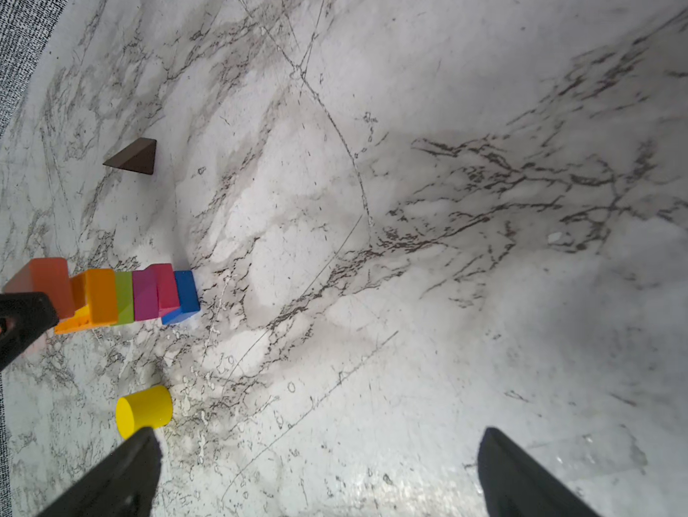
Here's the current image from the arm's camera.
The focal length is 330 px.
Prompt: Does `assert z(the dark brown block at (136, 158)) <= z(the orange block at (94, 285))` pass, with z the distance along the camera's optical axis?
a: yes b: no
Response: b

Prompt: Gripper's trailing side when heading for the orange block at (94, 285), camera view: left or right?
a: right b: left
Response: a

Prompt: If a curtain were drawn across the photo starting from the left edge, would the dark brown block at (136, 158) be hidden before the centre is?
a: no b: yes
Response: b

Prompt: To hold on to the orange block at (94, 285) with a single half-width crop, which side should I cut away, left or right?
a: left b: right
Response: b

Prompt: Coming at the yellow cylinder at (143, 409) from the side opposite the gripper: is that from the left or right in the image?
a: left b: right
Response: a

